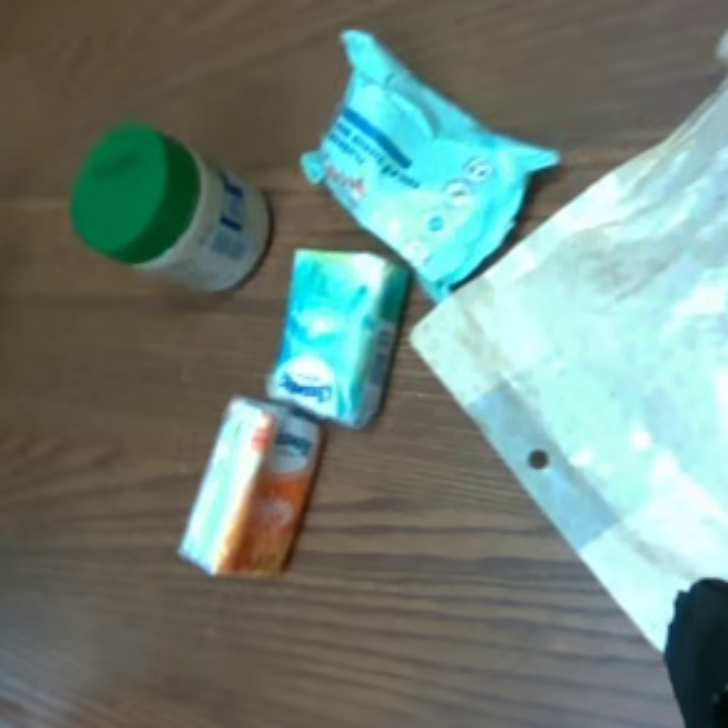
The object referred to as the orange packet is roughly 76 millimeters long.
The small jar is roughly 59 millimeters across.
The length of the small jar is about 100 millimeters.
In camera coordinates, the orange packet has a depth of 355 millimeters.
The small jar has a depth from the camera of 376 millimeters.
